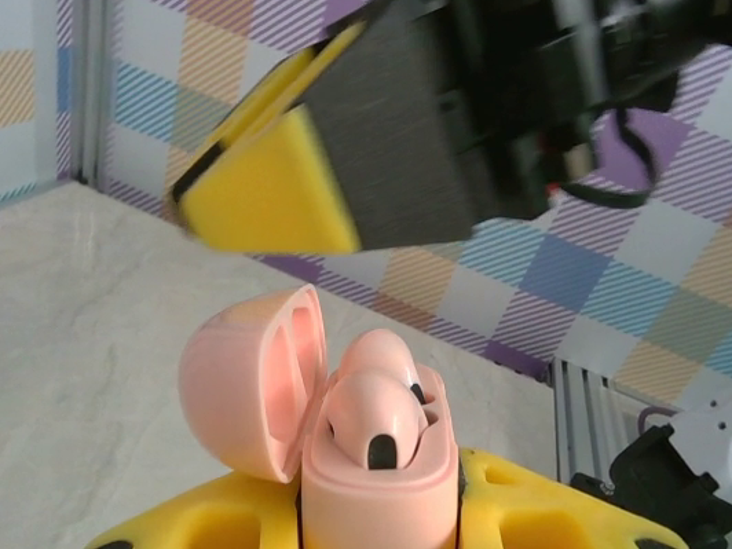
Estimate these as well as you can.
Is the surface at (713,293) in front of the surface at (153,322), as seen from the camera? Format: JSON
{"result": false}
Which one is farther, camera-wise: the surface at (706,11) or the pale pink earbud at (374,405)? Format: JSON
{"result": "surface at (706,11)"}
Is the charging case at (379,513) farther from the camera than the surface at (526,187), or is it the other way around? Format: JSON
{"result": "surface at (526,187)"}
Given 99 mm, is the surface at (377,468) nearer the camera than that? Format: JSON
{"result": true}
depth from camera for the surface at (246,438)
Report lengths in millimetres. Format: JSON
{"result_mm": 65}
